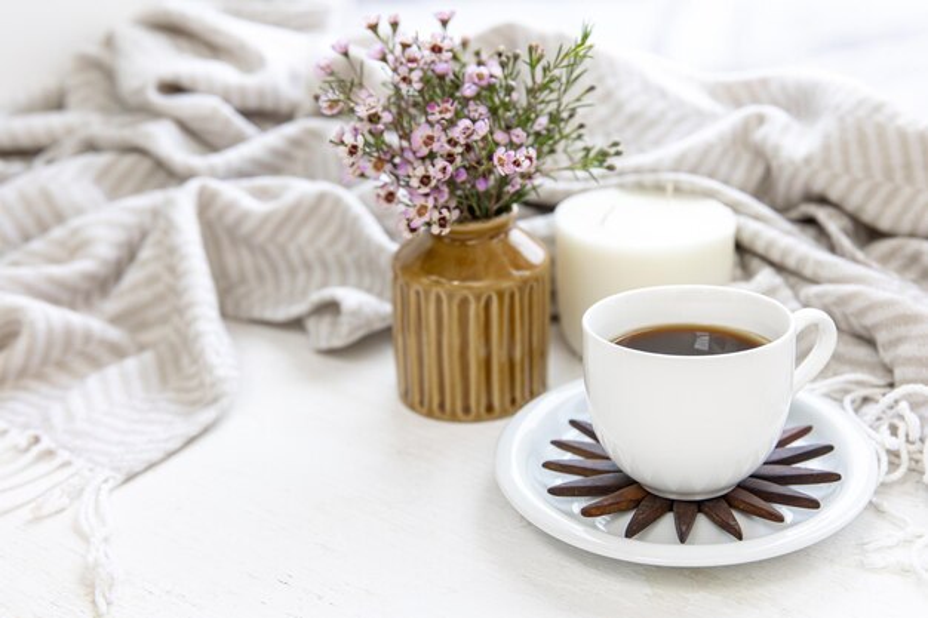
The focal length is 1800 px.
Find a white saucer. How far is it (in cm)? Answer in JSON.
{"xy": [660, 534], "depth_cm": 74.4}
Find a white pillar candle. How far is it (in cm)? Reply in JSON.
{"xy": [636, 246], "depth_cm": 88.2}
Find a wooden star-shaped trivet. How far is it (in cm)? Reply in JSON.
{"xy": [687, 512], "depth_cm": 74.9}
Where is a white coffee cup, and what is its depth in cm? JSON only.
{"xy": [696, 393], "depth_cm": 72.4}
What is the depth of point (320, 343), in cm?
95.0
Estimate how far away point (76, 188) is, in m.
1.04
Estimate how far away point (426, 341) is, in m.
0.86
